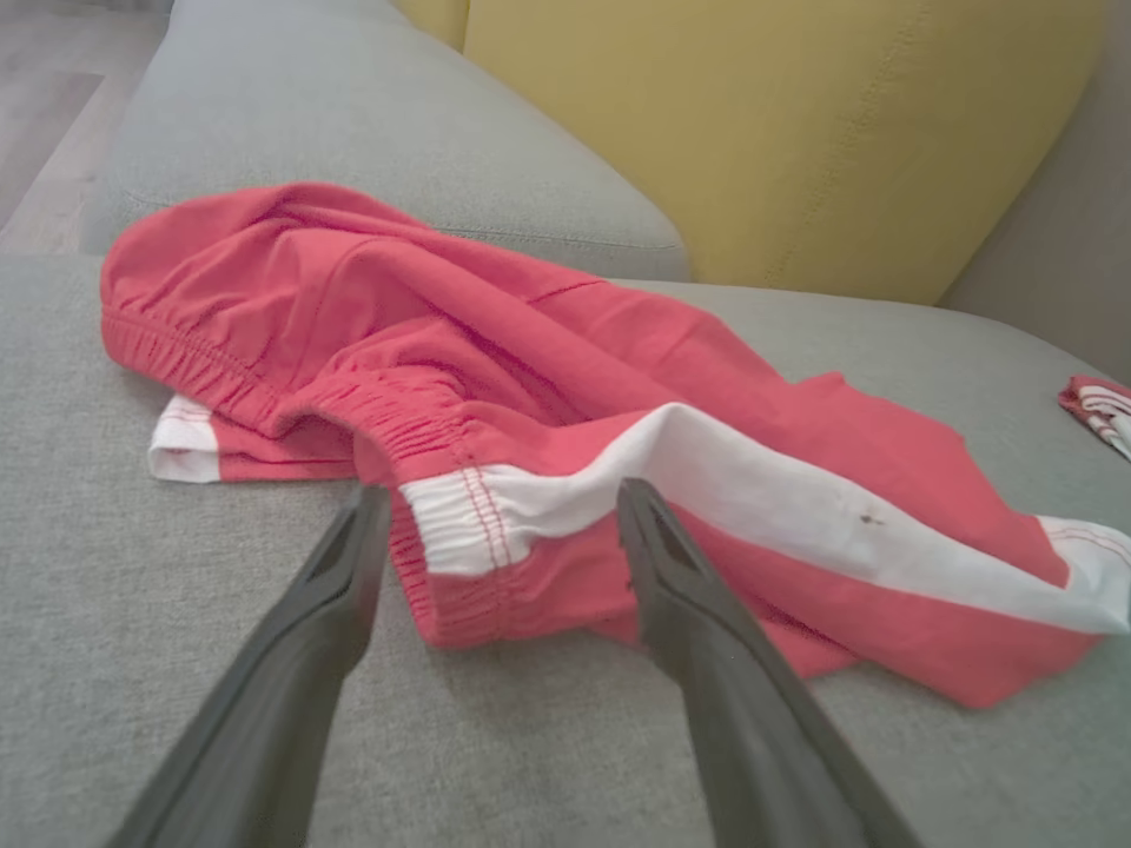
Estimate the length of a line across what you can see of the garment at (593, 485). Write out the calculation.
Actual span: about 32.8 cm
Edge pixels: (103, 319), (1083, 652)
Apparent span = sqrt((1083 - 103)^2 + (652 - 319)^2) = 1035 px
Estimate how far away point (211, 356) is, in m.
0.178
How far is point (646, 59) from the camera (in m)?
0.719
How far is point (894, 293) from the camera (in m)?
0.637
